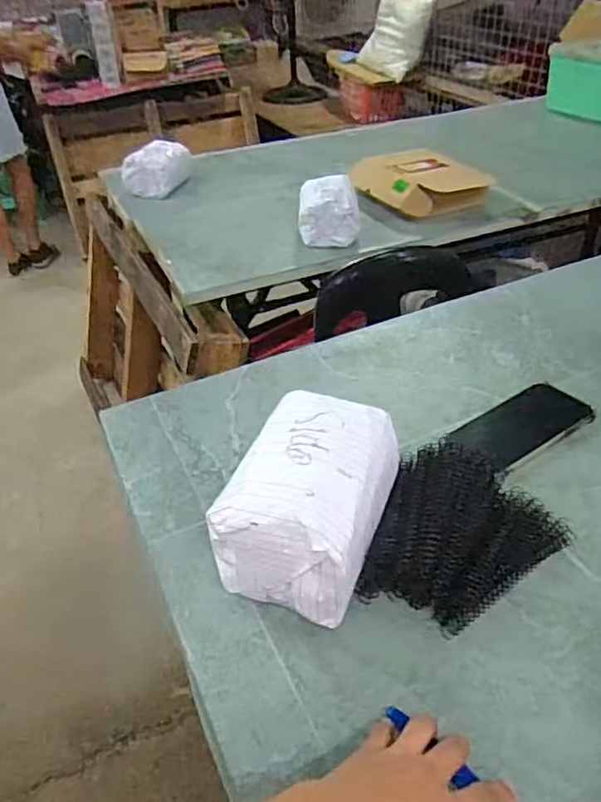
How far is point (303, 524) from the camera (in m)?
0.497
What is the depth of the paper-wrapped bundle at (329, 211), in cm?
141.8
